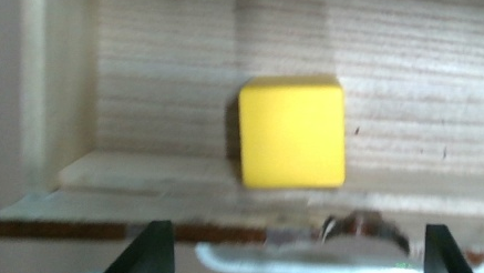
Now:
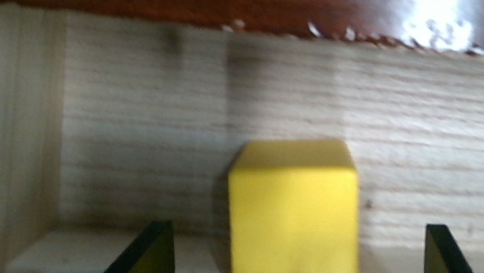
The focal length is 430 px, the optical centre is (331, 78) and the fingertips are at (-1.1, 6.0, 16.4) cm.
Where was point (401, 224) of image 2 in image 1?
[385, 148]
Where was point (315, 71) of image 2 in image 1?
[309, 16]
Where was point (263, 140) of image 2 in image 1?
[266, 75]
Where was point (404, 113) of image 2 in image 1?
[386, 52]
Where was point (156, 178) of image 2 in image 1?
[177, 109]
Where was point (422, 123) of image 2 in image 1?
[402, 61]
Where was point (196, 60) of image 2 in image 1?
[210, 7]
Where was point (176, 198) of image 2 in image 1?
[194, 126]
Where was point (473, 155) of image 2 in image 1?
[446, 89]
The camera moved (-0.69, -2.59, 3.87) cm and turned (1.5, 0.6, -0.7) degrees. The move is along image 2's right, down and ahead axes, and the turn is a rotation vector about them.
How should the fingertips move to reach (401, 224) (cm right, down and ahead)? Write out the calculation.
In image 1: (385, 148)
Lens distortion: small
Without the rotation = (385, 148) rotated by (-1.5, -0.6, 0.7) degrees = (380, 160)
Shift in y = 160 − 224 = -64 px
Pixels from centre = 160 − 78 = 82 px
Depth = (focal length × move down − pixels from centre × move ahead) ÷ shift = (430 × (-2.59) − 82 × 3.87) ÷ (-64) = (-1113.7 − 317.34) ÷ (-64) = -1431.04 ÷ (-64) = 22.4 cm
Right of the camera = (x − centre x) × depth ÷ focal length = (401 − 331) × 22.4 ÷ 430 = 3.6 cm
Down from the camera = (y − centre y) × depth ÷ focal length = (224 − 78) × 22.4 ÷ 430 = 7.6 cm
From the fingertips = (right, down, depth) − fingertips = (3.6, 7.6, 22.4) − (-1.1, 6.0, 16.4) = (4.7, 1.6, 6.0) cm
Would the fingertips close on that exact spot? no
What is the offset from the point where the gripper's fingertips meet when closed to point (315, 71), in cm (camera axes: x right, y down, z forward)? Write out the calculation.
In image 1: (309, 16)
Lens distortion: small
Without the rotation = (309, 16) rotated by (-1.5, -0.6, 0.7) degrees = (305, 27)
Shift in y = 27 − 71 = -44 px
Pixels from centre = 27 − 78 = -51 px
Depth = (focal length × move down − pixels from centre × move ahead) ÷ shift = (430 × (-2.59) − (-51) × 3.87) ÷ (-44) = (-1113.7 − (-197.37)) ÷ (-44) = -916.33 ÷ (-44) = 20.8 cm
Right of the camera = (x − centre x) × depth ÷ focal length = (315 − 331) × 20.8 ÷ 430 = -0.8 cm
Down from the camera = (y − centre y) × depth ÷ focal length = (71 − 78) × 20.8 ÷ 430 = -0.3 cm
From the fingertips = (right, down, depth) − fingertips = (-0.8, -0.3, 20.8) − (-1.1, 6.0, 16.4) = (0.3, -6.3, 4.4) cm
Would the fingertips close on that exact spot? no
